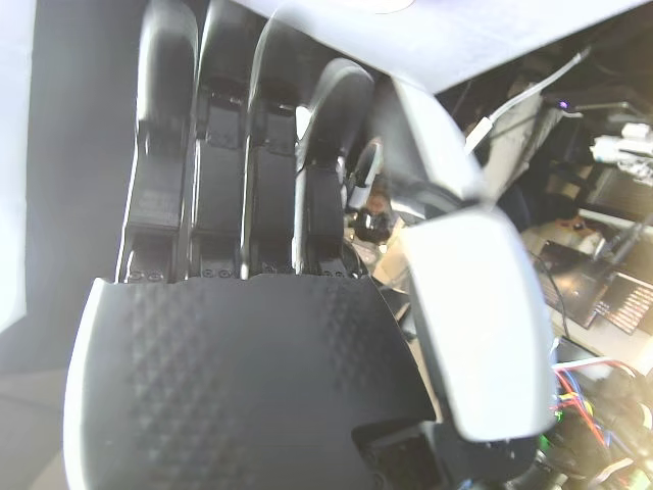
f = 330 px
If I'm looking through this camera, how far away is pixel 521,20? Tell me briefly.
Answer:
Pixel 521,20 is at a depth of 0.327m.
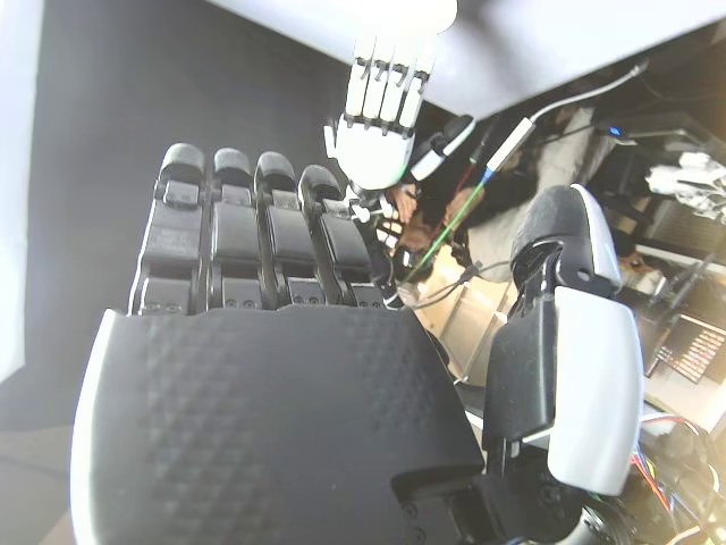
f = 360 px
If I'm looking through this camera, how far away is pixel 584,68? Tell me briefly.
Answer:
Pixel 584,68 is at a depth of 0.370m.
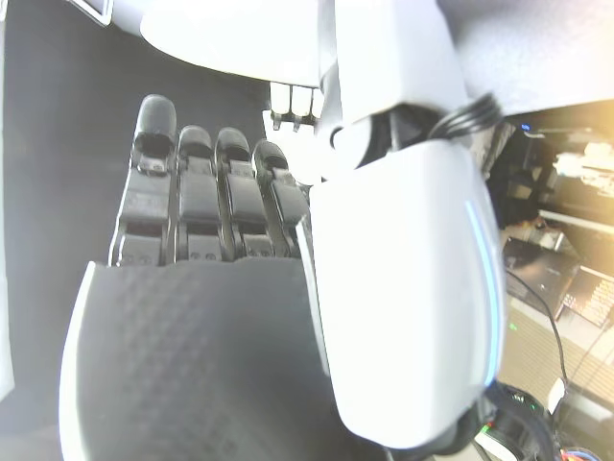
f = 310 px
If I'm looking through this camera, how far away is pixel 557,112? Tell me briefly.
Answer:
Pixel 557,112 is at a depth of 0.660m.
